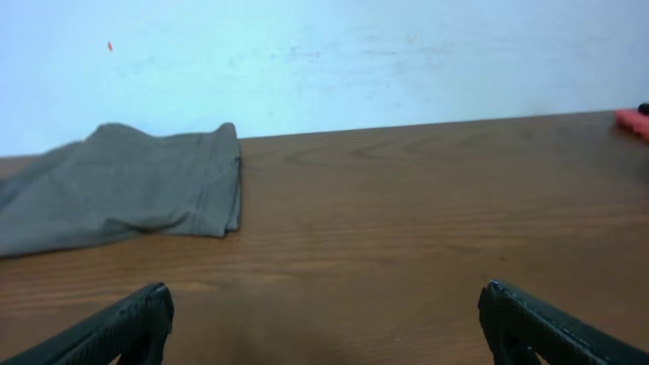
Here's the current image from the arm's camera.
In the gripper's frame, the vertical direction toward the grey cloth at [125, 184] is down.
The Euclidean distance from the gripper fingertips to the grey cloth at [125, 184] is 40 cm.
